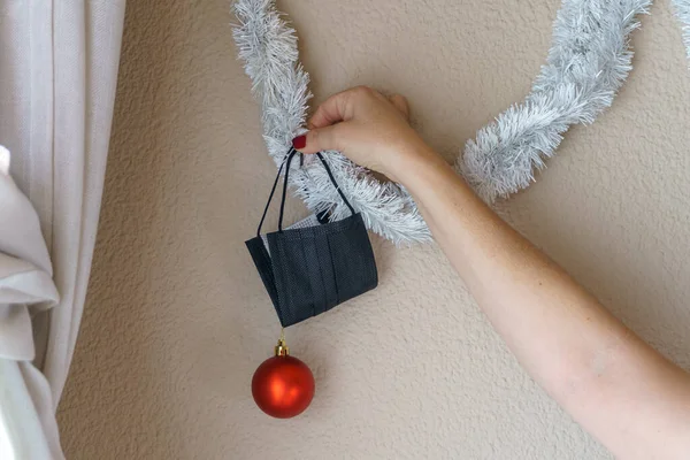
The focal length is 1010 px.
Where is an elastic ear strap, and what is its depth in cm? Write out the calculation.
Position in the image: (285, 186)
Endpoints: (278, 230), (291, 147)
Apparent size = √((291 − 278)² + (230 − 147)²) = 84 px
Physical size ≈ 8.2 cm
Depth = focal length × physical size / apparent size = 1010 × 8.2 / 84 = 98.6 cm
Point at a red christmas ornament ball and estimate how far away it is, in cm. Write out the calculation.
Position in the image: (283, 385)
Endpoints: (281, 340), (284, 418)
Apparent size = √((284 − 281)² + (418 − 340)²) = 78 px
Physical size ≈ 7.3 cm
Depth = focal length × physical size / apparent size = 1010 × 7.3 / 78 = 94.5 cm
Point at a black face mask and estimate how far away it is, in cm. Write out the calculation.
Position in the image: (313, 261)
Endpoints: (306, 319), (322, 155)
Apparent size = √((322 − 306)² + (319 − 155)²) = 165 px
Physical size ≈ 15.8 cm
Depth = focal length × physical size / apparent size = 1010 × 15.8 / 165 = 96.7 cm
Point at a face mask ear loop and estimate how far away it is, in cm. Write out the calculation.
Position in the image: (270, 197)
Endpoints: (257, 235), (291, 150)
Apparent size = √((291 − 257)² + (235 − 150)²) = 92 px
Physical size ≈ 9.1 cm
Depth = focal length × physical size / apparent size = 1010 × 9.1 / 92 = 99.9 cm
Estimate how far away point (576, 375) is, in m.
0.895
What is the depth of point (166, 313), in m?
1.014
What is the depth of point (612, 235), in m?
1.047
